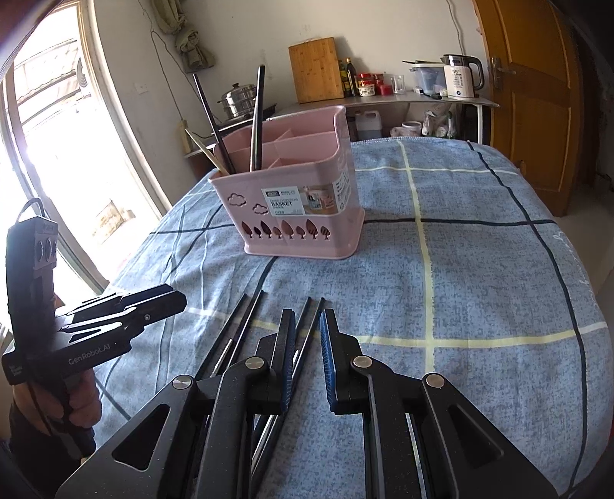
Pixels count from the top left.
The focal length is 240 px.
Question: The point at (315, 102) and the point at (187, 311): which one is nearer to the camera?
[1] the point at (187, 311)
[2] the point at (315, 102)
Answer: [1]

Question: The point at (348, 212) is how far from the camera?
[1] 0.76 metres
[2] 0.35 metres
[3] 0.23 metres
[4] 0.51 metres
Answer: [3]

Question: Quick one: depth of the point at (204, 83)?
[1] 0.72 metres
[2] 2.41 metres
[3] 4.41 metres
[4] 1.31 metres
Answer: [4]

Question: Is the point at (187, 332) farther from the camera than the point at (294, 99), or is it the other way around?
[1] the point at (294, 99)
[2] the point at (187, 332)
Answer: [1]

Question: For this image, determine the depth of the point at (188, 174).
[1] 1.37 metres
[2] 0.64 metres
Answer: [1]

